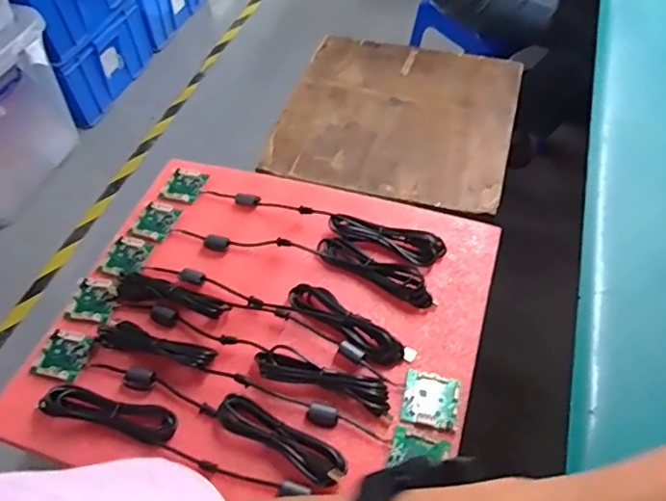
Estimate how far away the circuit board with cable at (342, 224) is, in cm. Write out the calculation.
Opposite edges: (168, 181), (444, 254)
Physical size ~ 38.2 cm
Size in pixels = sqrt((444 - 168)**2 + (254 - 181)**2) = 285 px
Focal length ~ 540 px
Depth = focal length * physical size / size in pixels = 540 * 38.2 / 285 = 72.4 cm
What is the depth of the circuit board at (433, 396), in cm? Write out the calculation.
Opposite edges: (402, 394), (458, 406)
Physical size ~ 6.2 cm
Size in pixels = sqrt((458 - 402)**2 + (406 - 394)**2) = 57 px
Depth = focal length * physical size / size in pixels = 540 * 6.2 / 57 = 58.7 cm
